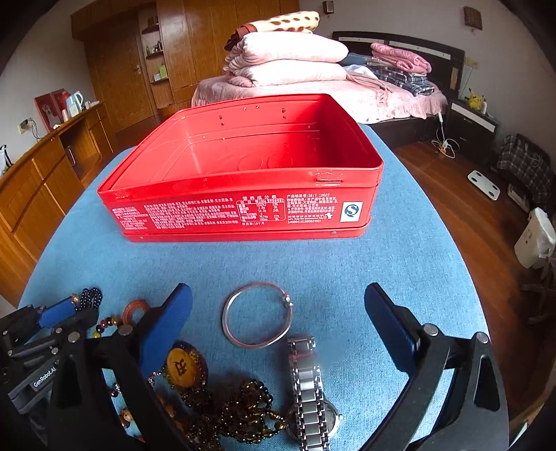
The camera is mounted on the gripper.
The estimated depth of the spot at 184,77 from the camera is 93.0 inches.
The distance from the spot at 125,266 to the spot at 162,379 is 4.6 inches.
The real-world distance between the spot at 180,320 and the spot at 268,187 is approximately 3.8 inches.
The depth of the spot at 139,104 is 102.3 inches.
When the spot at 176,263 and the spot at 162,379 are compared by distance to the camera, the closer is the spot at 162,379.
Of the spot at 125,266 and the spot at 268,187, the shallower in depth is the spot at 268,187.
